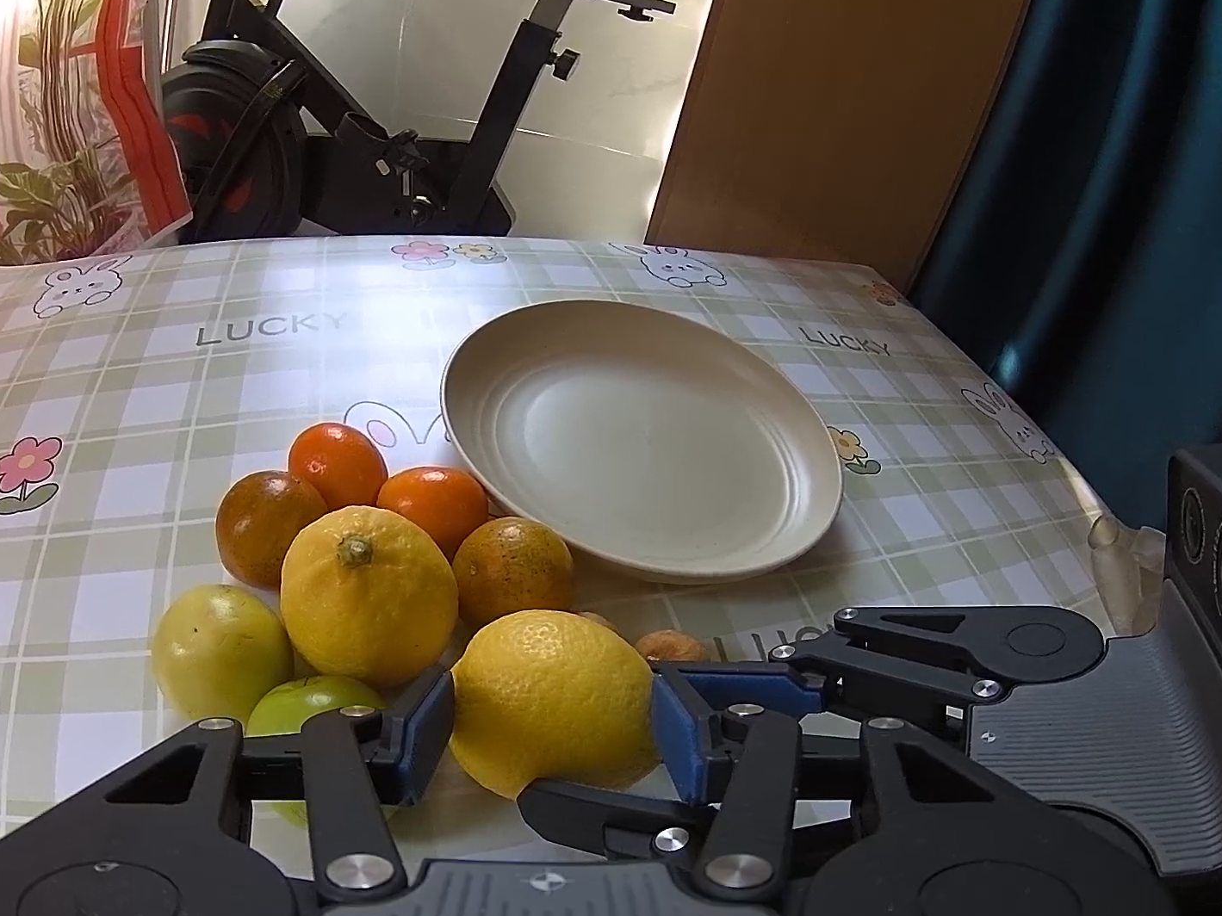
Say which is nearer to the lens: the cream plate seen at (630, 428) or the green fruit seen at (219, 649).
The green fruit
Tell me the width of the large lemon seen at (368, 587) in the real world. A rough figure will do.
5 cm
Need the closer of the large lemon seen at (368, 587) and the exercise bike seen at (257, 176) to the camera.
The large lemon
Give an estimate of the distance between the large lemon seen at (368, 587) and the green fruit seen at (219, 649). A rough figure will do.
5 cm
